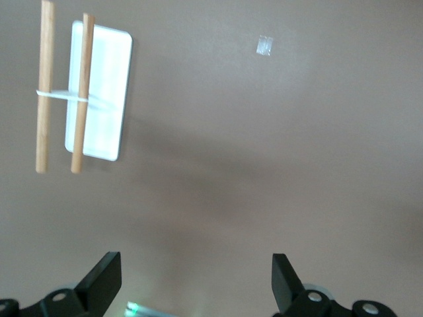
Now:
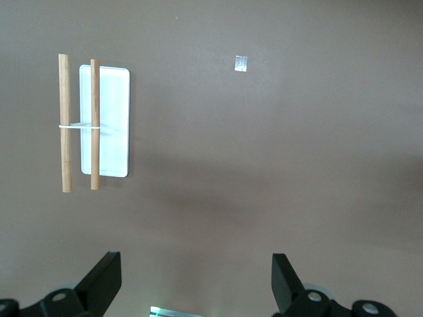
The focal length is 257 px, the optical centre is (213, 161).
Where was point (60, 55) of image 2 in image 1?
[44, 3]
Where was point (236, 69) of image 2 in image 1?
[258, 51]
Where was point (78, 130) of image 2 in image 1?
[64, 100]
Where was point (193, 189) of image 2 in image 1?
[190, 184]
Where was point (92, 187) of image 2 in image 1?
[73, 170]
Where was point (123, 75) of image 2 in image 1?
[124, 41]
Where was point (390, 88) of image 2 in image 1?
out of view
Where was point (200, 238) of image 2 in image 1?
[191, 237]
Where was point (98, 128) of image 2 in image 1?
[86, 101]
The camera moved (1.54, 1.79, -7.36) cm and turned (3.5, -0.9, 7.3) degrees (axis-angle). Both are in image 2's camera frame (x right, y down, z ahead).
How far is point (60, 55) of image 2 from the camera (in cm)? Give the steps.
In image 1: (44, 3)
Lens distortion: small
Without the rotation = (44, 3) rotated by (-3.5, 0.9, -7.3) degrees = (38, 47)
Shift in x = 38 - 60 = -22 px
Pixels from centre = 38 - 213 = -175 px
Depth = (focal length * move right - pixels from centre * move ahead) / shift = (257 * 1.54 - (-175) * (-7.36)) / (-22) = (395.78 - 1288) / (-22) = -892.22 / (-22) = 40.6 cm
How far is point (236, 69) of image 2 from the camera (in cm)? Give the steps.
In image 1: (258, 51)
Lens distortion: small
Without the rotation = (258, 51) rotated by (-3.5, 0.9, -7.3) degrees = (248, 64)
Shift in x = 248 - 236 = 12 px
Pixels from centre = 248 - 213 = 35 px
Depth = (focal length * move right - pixels from centre * move ahead) / shift = (257 * 1.54 - 35 * (-7.36)) / 12 = (395.78 - (-257.6)) / 12 = 653.38 / 12 = 54.4 cm
